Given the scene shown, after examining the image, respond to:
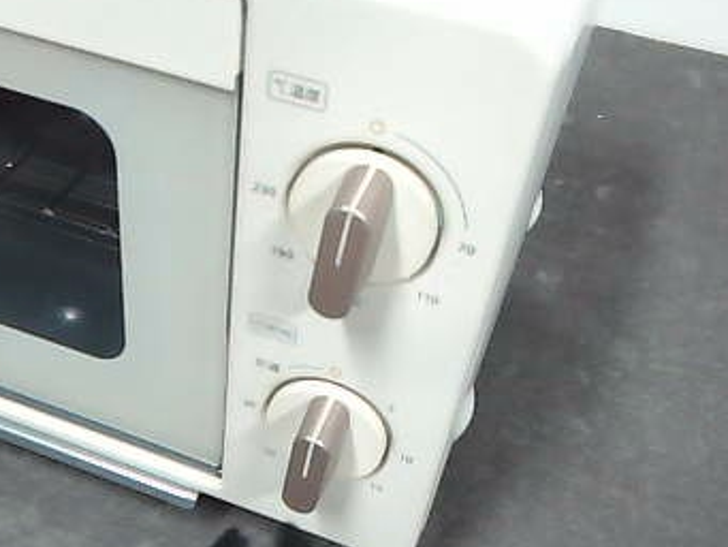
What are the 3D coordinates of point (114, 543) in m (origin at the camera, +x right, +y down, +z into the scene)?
(-0.085, 0.092, 0.317)

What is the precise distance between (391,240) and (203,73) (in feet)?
0.183

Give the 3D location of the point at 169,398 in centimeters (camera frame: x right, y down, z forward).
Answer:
(-5.9, 3.8, 28.8)

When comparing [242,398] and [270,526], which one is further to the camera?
[270,526]

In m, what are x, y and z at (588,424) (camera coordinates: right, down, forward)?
(0.088, 0.060, 0.392)

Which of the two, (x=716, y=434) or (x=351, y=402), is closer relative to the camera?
(x=351, y=402)

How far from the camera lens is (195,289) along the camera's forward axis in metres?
0.256

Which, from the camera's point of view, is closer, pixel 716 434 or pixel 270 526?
pixel 270 526

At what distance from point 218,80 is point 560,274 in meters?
0.284

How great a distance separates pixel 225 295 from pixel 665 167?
0.359 meters

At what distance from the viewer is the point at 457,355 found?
23.7 centimetres

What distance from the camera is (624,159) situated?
55.0 centimetres

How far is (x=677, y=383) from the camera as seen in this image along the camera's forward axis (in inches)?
16.43

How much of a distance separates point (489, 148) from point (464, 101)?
0.011m

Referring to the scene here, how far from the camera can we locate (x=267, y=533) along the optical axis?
1.079 ft

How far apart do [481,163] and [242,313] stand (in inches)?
3.17

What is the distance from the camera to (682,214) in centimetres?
51.4

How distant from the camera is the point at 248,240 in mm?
235

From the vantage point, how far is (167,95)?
0.218 metres

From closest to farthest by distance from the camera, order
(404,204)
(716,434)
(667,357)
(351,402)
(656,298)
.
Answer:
1. (404,204)
2. (351,402)
3. (716,434)
4. (667,357)
5. (656,298)

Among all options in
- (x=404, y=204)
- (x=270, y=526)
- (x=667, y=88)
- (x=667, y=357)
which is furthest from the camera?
(x=667, y=88)

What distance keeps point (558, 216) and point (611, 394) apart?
0.122 metres

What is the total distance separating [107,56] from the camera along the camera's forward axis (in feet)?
0.706
